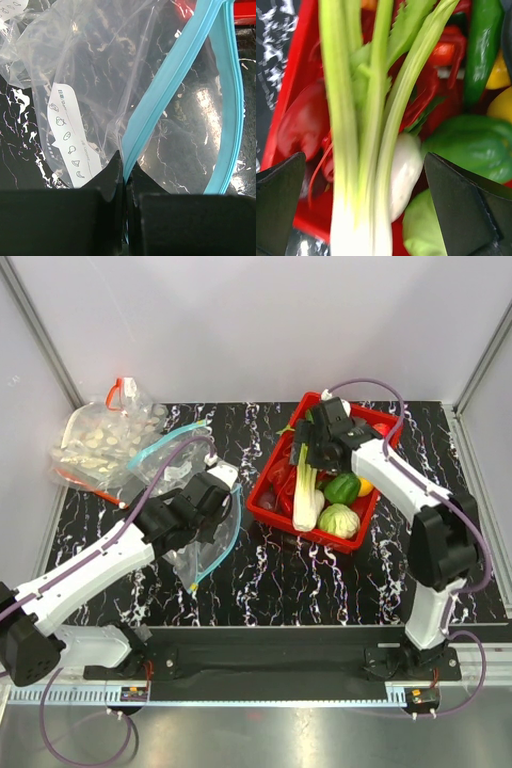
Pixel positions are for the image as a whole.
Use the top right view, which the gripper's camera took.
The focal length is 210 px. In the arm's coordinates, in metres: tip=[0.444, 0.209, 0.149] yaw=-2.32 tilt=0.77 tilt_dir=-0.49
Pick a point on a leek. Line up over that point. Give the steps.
Leek: pixel (354, 160)
Going straight down, the gripper lands at: (367, 154)
Gap right in the image: about -0.010 m
Gap up in the image: about -0.004 m
Image right, in the arm's axes = (cos(yaw), sin(yaw)) = (cos(-2.32), sin(-2.32)) = (-0.681, -0.732)
Image up, in the arm's axes = (-sin(yaw), cos(yaw)) = (0.732, -0.681)
Move = gap right * image right + gap up * image up = -0.010 * (-0.681, -0.732) + (-0.004) * (0.732, -0.681) = (0.004, 0.010) m
Target = tip + move = (0.444, 0.209) + (0.004, 0.010) = (0.448, 0.219) m
Length of the move = sqrt(0.004^2 + 0.010^2) = 0.011 m
Already lined up (within 0.02 m)? 0.011 < 0.02, so yes
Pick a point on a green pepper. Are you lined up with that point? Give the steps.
Green pepper: pixel (477, 144)
Going straight down, the gripper lands at: (367, 154)
Gap right in the image: about 0.084 m
Gap up in the image: about 0.005 m
Image right, in the arm's axes = (cos(yaw), sin(yaw)) = (cos(-2.32), sin(-2.32)) = (-0.681, -0.732)
Image up, in the arm's axes = (-sin(yaw), cos(yaw)) = (0.732, -0.681)
Move = gap right * image right + gap up * image up = 0.084 * (-0.681, -0.732) + 0.005 * (0.732, -0.681) = (-0.054, -0.065) m
Target = tip + move = (0.444, 0.209) + (-0.054, -0.065) = (0.390, 0.144) m
Length of the move = sqrt((-0.054)^2 + (-0.065)^2) = 0.085 m
Lined up (within 0.02 m)? 0.085 >= 0.02, so no
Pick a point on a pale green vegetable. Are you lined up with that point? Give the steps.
Pale green vegetable: pixel (423, 229)
Going straight down, the gripper lands at: (367, 154)
Gap right in the image: about 0.045 m
Gap up in the image: about -0.089 m
Image right, in the arm's axes = (cos(yaw), sin(yaw)) = (cos(-2.32), sin(-2.32)) = (-0.681, -0.732)
Image up, in the arm's axes = (-sin(yaw), cos(yaw)) = (0.732, -0.681)
Move = gap right * image right + gap up * image up = 0.045 * (-0.681, -0.732) + (-0.089) * (0.732, -0.681) = (-0.096, 0.028) m
Target = tip + move = (0.444, 0.209) + (-0.096, 0.028) = (0.348, 0.237) m
Length of the move = sqrt((-0.096)^2 + 0.028^2) = 0.100 m
Lined up (within 0.02 m)? 0.100 >= 0.02, so no
